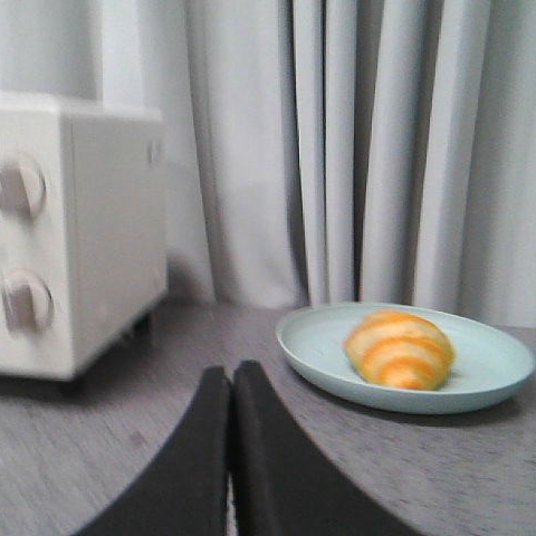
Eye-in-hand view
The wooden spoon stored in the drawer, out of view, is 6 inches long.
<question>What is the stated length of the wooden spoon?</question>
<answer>6 inches</answer>
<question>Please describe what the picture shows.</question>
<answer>A croissant-like bread roll rests on a pale blue-green plate on a grey surface, with a white box-shaped appliance with knobs to the left, grey curtains behind and dark gripper fingers in the foreground.</answer>
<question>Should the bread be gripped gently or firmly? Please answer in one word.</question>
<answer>Gently</answer>
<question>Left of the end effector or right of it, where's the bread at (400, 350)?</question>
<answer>Right, no doubt.</answer>
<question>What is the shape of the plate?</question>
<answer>The plate is round.</answer>
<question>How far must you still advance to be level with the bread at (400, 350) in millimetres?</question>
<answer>260 mm forward.</answer>
